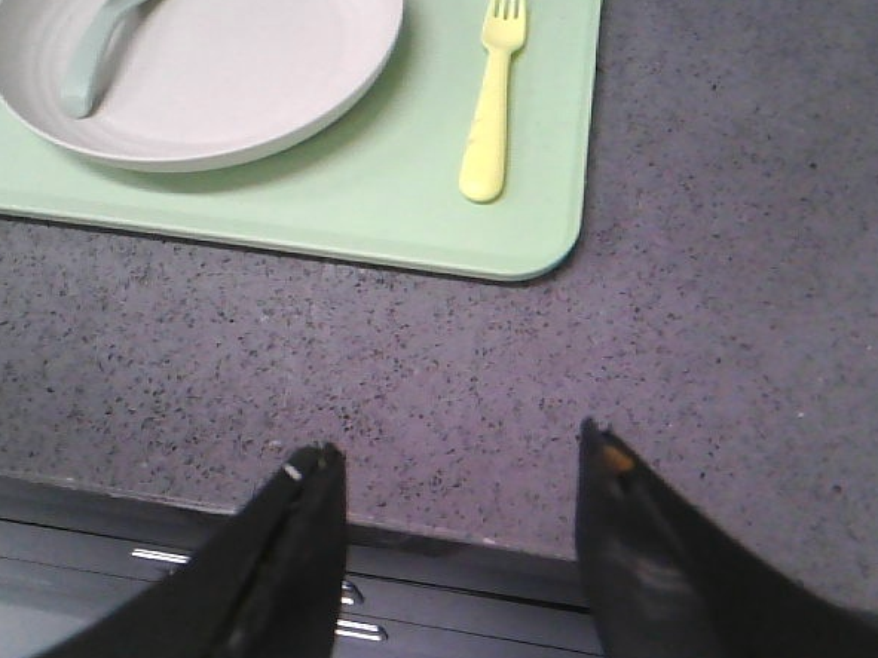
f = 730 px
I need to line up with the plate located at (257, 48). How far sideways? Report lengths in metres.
0.113 to the left
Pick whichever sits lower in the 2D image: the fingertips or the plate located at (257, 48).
the fingertips
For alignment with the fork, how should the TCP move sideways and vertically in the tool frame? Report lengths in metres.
0.031 to the right, 0.070 up
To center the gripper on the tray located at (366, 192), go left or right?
left
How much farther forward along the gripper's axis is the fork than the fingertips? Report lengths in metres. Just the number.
0.366
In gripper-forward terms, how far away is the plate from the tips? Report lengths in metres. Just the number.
0.352
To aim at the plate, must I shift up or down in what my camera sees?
up
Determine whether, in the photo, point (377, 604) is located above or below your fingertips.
below
